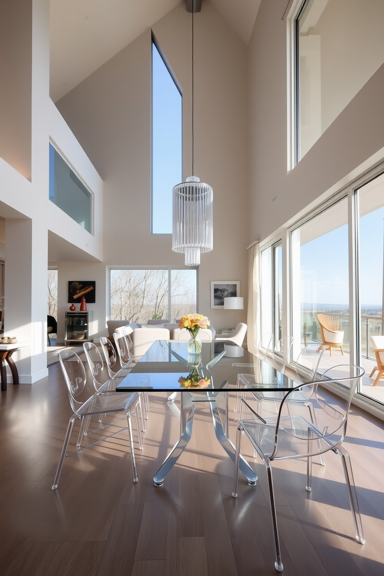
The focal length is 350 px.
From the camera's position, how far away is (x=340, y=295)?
4.23 metres

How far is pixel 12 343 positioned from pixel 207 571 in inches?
151

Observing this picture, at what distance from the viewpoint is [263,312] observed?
26.3 feet

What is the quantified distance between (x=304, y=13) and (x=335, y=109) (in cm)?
230

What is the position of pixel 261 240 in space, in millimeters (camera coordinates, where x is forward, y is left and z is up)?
(7750, -1541, 1046)

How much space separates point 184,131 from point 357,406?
8.22 meters

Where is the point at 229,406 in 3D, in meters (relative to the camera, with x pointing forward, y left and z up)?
(3.68, -0.39, -1.24)

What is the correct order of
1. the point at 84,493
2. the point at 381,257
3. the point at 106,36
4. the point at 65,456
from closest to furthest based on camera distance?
the point at 84,493, the point at 65,456, the point at 381,257, the point at 106,36

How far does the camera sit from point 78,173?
24.3ft

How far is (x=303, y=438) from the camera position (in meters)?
1.70

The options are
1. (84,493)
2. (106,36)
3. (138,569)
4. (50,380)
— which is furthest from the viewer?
(106,36)

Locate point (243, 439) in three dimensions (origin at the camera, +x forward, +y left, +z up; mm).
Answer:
(2785, -410, -1201)

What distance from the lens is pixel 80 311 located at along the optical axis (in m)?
9.19

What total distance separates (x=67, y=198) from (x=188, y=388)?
19.6ft

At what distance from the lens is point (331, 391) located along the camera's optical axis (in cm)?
427

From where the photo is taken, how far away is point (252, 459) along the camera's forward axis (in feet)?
8.01

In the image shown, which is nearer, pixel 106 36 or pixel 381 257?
pixel 381 257

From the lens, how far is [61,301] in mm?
9539

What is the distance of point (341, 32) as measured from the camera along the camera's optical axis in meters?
4.07

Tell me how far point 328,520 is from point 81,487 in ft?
4.47

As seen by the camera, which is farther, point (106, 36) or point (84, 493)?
point (106, 36)

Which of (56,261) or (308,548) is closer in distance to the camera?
(308,548)

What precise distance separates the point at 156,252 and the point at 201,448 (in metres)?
7.29
